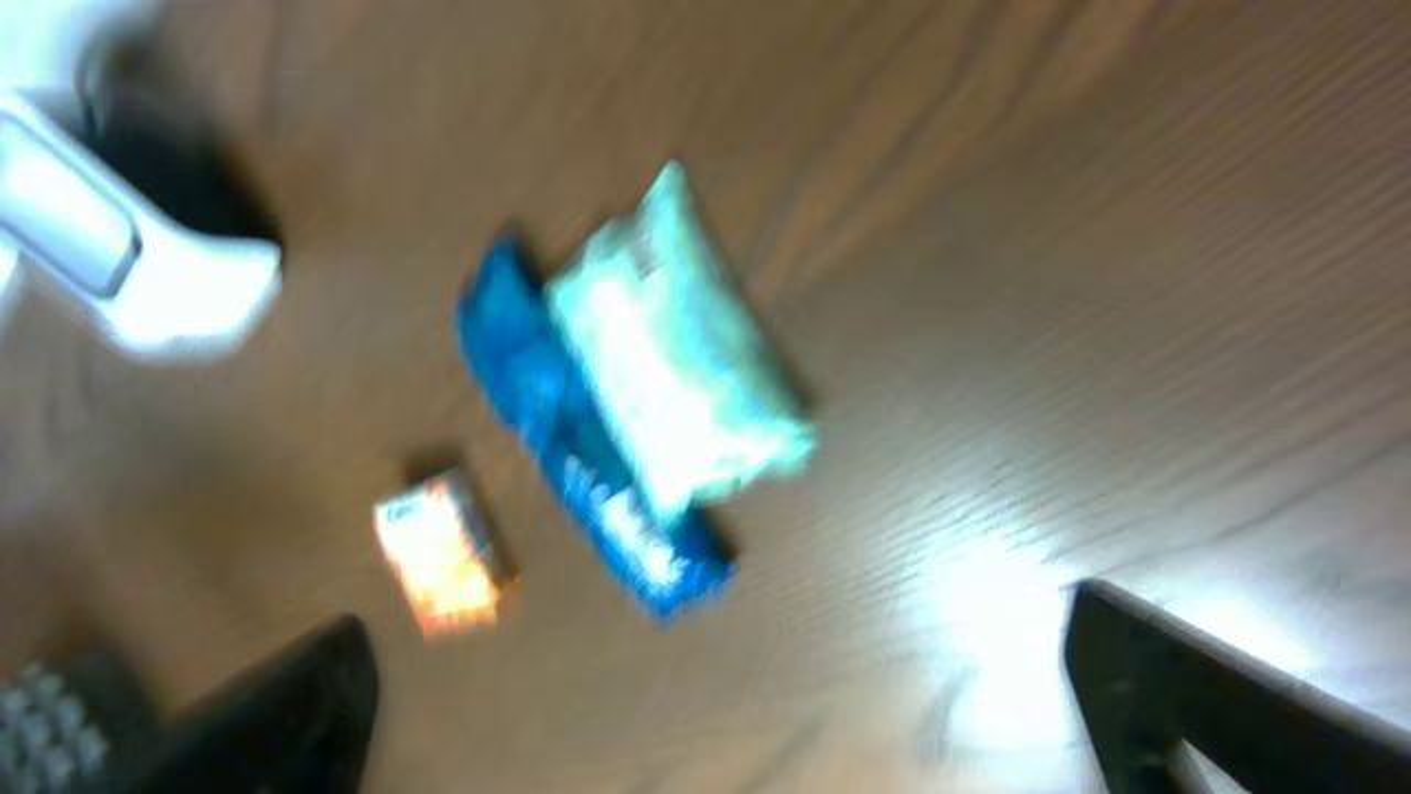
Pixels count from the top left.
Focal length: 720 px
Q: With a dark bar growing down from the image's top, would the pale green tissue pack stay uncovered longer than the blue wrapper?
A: No.
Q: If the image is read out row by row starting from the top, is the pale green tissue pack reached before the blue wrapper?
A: Yes.
